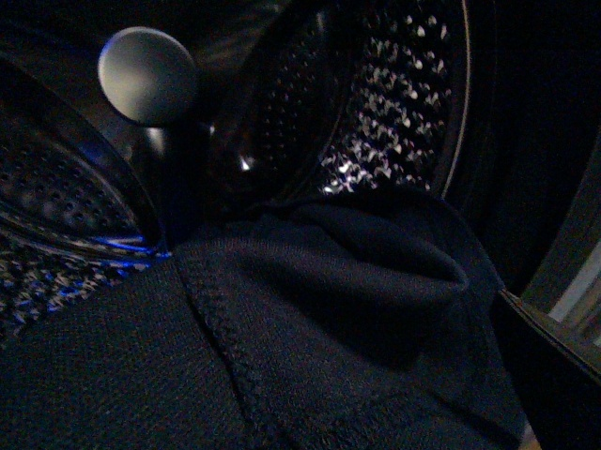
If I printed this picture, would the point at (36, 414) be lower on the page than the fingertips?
Yes.
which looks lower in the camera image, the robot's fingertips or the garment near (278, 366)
The garment near (278, 366).
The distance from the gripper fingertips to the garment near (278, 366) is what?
Roughly 3.7 cm.
